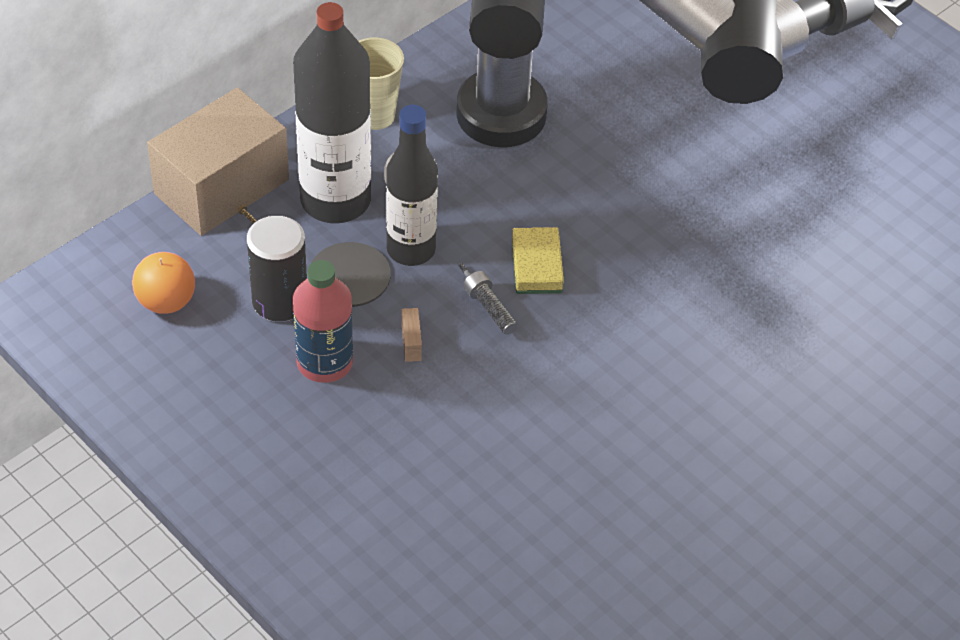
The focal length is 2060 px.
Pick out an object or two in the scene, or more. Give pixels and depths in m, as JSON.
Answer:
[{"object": "block", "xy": [411, 334], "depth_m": 2.382}, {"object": "sponge", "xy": [537, 260], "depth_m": 2.465}]

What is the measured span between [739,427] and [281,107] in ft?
3.87

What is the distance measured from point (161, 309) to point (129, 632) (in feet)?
2.96

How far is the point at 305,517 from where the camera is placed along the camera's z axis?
225.7 centimetres

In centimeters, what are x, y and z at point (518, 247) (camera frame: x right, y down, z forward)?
(4.6, -8.7, 247.7)

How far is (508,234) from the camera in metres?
2.52

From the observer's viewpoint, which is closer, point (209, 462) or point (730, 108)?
point (209, 462)

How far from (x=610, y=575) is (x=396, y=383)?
13.65 inches

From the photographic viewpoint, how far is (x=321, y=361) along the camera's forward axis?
2.34m

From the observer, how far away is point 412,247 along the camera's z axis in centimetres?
245.8

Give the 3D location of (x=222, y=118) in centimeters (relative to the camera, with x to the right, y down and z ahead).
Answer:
(-31.2, -24.4, 249.7)

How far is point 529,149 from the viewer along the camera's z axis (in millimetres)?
2612

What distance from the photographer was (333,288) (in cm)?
227.7

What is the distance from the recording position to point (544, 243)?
2.48 m

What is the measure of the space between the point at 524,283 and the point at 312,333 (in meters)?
0.29

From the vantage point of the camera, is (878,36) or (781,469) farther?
(878,36)

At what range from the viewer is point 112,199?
121.74 inches

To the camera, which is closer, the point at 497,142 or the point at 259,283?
the point at 259,283
